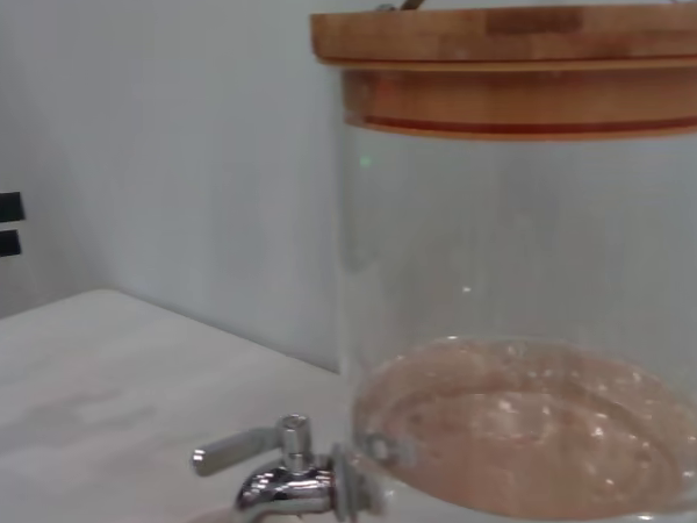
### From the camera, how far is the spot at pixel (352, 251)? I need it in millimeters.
590 millimeters

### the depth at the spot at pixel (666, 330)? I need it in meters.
0.455 meters

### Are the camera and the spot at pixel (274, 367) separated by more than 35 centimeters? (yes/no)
yes

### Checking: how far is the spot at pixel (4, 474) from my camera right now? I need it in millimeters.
537 millimeters

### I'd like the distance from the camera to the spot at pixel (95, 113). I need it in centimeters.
79.3 centimeters

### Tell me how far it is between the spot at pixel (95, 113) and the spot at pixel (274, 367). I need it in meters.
0.357 meters

